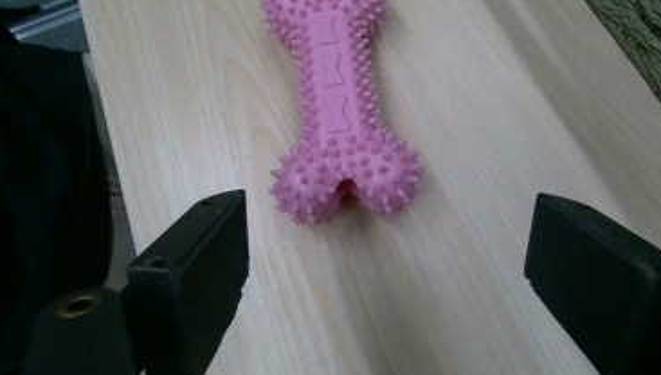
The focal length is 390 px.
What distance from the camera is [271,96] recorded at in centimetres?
19.2

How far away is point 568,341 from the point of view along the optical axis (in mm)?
143

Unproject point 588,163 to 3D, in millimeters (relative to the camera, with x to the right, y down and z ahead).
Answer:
(110, -10, 160)

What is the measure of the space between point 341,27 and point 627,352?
0.486ft

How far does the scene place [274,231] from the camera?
0.171 metres

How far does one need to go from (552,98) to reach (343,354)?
5.62 inches

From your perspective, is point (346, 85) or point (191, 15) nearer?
point (346, 85)

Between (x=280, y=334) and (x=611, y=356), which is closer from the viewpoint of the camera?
(x=611, y=356)

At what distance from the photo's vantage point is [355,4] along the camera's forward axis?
17.1 cm

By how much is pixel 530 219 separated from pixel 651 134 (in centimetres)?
6.5

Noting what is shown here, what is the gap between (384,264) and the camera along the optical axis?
160 mm

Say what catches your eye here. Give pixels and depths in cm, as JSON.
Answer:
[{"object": "toy", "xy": [341, 94], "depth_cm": 15.6}]

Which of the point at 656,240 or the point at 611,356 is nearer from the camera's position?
the point at 611,356

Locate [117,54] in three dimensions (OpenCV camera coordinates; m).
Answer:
(-0.113, -0.071, 0.212)

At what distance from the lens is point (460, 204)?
0.163m

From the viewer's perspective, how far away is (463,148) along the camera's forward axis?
0.170 meters

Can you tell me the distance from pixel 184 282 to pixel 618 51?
20.4 centimetres

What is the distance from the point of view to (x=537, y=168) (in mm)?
163
